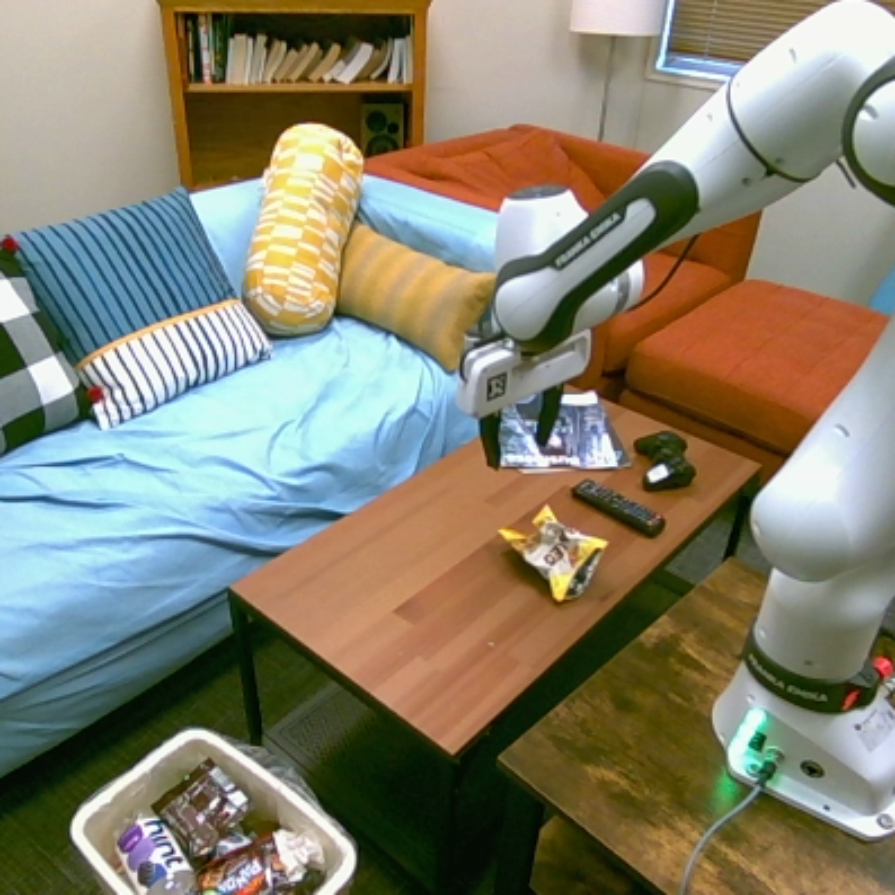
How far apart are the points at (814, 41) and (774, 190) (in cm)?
11.9
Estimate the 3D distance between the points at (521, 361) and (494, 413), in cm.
7.1
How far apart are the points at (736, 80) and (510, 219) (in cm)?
28.9
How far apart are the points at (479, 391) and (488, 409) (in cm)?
3.4
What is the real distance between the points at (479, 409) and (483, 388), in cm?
2.6
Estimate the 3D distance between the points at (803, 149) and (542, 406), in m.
0.508
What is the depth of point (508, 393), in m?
1.079
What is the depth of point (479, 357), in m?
1.038
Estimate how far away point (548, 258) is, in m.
0.854
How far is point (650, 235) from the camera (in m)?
0.780
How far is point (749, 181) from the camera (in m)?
0.741
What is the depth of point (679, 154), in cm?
75.6
